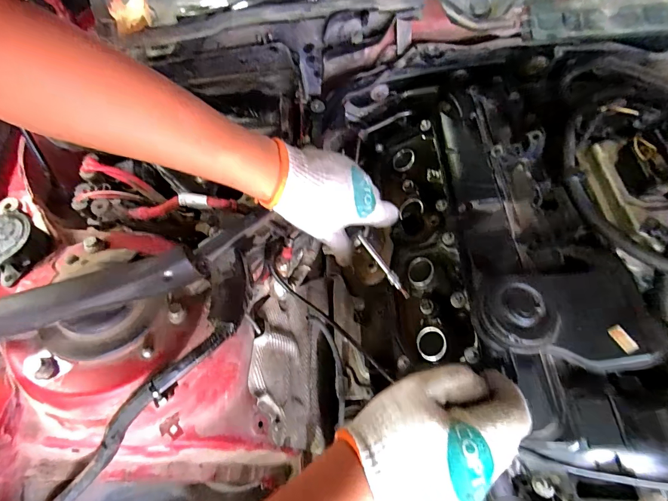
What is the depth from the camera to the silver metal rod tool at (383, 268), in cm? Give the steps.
Edge pixels: (358, 233), (408, 298)
Real span across the view ~ 9.5 cm
Apparent span = sqrt((408 - 358)**2 + (298 - 233)**2) = 82 px
Focal length ~ 350 px
Distance from the camera = focal length * real span / apparent span = 350 * 9.5 / 82 = 40.5 cm
